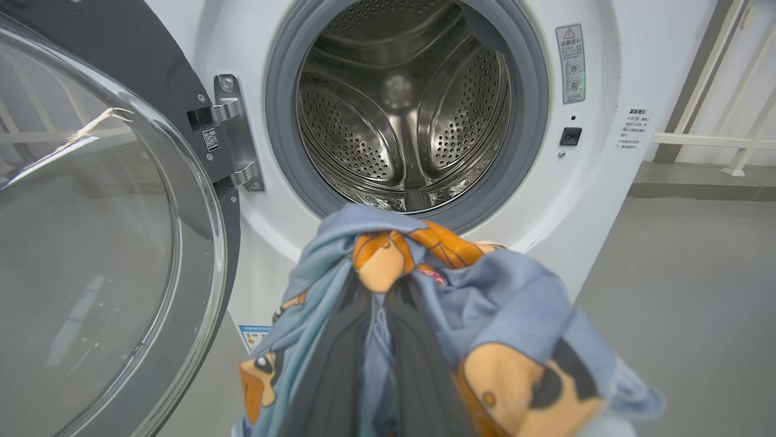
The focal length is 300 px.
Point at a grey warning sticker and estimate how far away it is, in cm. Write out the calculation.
Pixel: (570, 32)
Edges: (568, 25), (576, 101)
Span in pixels = sqrt((576 - 568)^2 + (101 - 25)^2) = 76 px
Real span: about 7.8 cm
Depth = focal length * real span / span in pixels = 300 * 7.8 / 76 = 30.8 cm
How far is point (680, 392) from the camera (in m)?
0.501
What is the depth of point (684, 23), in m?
0.265
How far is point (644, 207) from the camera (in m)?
1.050
